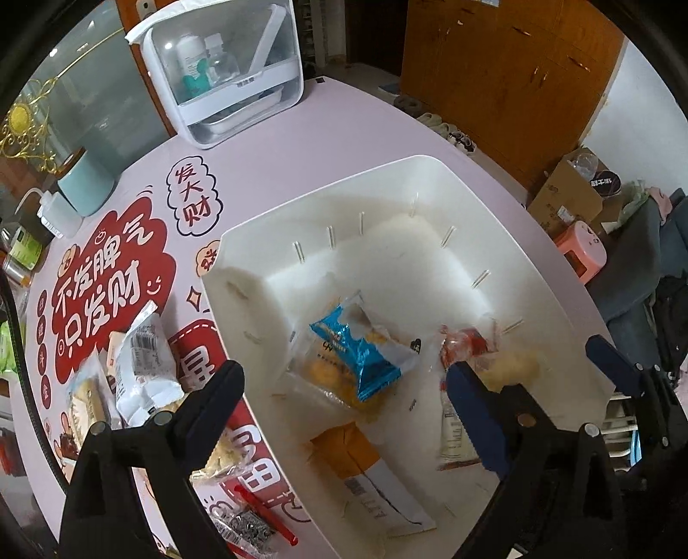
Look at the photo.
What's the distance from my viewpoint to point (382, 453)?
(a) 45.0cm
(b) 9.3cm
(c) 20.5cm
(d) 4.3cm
c
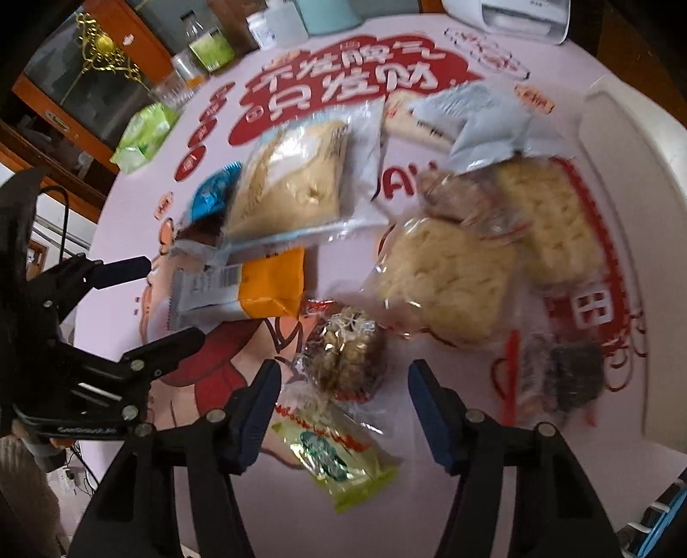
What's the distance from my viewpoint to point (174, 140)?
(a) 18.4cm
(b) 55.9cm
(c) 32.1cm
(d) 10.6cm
c
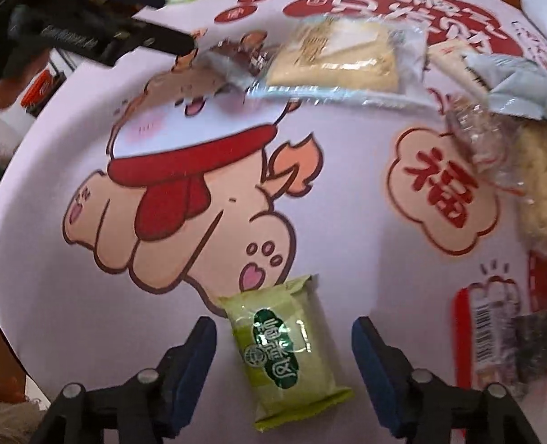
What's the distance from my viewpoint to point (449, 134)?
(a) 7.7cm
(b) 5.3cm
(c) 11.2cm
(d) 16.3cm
d
